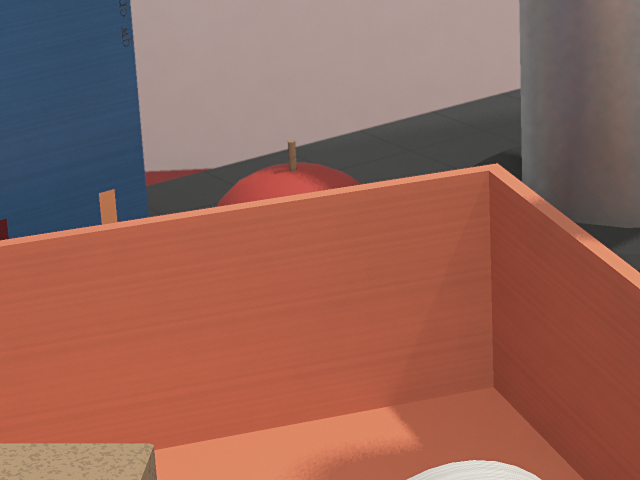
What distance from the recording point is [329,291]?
620 mm

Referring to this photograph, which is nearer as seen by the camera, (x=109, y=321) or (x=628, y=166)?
(x=109, y=321)

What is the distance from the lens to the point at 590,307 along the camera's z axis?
564mm

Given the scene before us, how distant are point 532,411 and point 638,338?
0.290ft

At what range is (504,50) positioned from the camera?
3465 mm

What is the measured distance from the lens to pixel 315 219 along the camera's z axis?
0.61 m

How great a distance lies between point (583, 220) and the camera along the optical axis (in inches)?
27.13

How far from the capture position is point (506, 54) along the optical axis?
346.7cm

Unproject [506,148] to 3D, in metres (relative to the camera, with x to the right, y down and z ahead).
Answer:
(0.079, -0.039, 0.875)

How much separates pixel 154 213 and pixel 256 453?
226 millimetres

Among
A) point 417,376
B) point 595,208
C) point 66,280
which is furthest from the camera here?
point 595,208

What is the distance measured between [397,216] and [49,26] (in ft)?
0.38

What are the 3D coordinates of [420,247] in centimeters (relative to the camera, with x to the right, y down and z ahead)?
(3.0, 0.2, 62.4)

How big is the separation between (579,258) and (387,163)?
30.4 centimetres

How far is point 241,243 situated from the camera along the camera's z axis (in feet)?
1.99

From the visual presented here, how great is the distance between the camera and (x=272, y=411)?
0.63 metres

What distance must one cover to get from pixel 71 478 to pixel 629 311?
7.49 inches

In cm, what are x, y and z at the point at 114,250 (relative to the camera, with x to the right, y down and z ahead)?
(-5.9, 0.3, 59.4)

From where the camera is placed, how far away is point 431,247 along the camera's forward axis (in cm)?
62.5

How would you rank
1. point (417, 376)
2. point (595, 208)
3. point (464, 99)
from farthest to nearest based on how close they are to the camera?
1. point (464, 99)
2. point (595, 208)
3. point (417, 376)

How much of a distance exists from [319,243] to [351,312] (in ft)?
0.08

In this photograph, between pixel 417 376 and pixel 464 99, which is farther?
pixel 464 99
